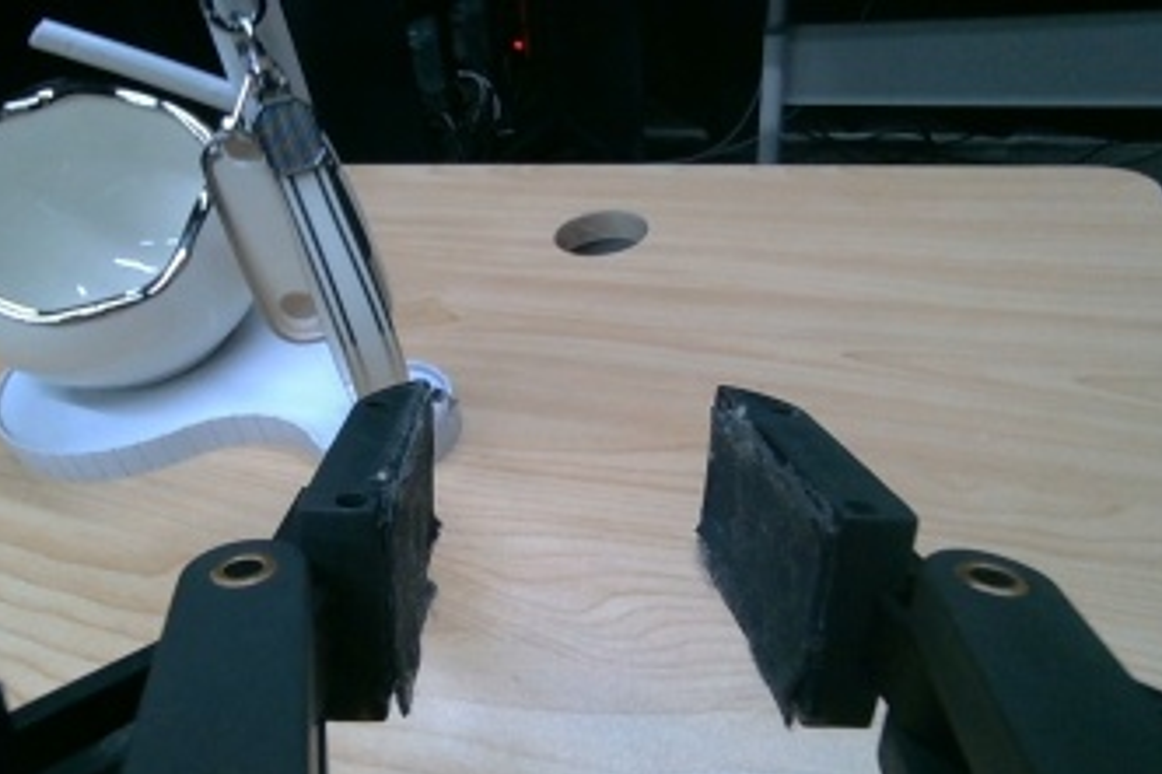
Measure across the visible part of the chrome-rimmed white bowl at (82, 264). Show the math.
Physical size ~ 12.4 cm
Edge pixels: (38, 92), (115, 387)
Size in pixels = sqrt((115 - 38)**2 + (387 - 92)**2) = 305 px
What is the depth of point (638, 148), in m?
1.63
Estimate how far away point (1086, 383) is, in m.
0.26
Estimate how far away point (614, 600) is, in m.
0.23
